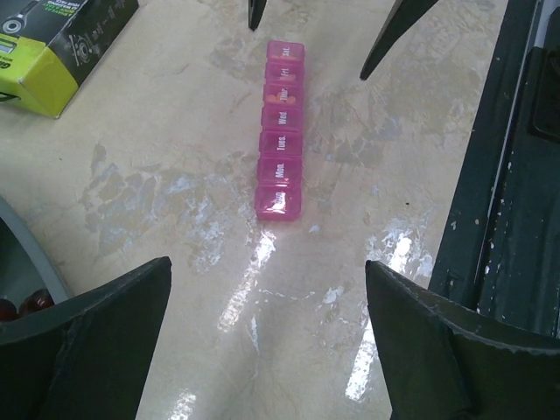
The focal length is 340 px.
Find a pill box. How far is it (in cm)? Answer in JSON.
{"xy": [276, 203], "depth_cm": 29.0}
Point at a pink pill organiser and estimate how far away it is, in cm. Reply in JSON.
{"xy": [281, 143], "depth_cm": 31.3}
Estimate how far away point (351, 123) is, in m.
0.350
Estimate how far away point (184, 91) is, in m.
0.362
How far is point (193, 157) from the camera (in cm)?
33.1
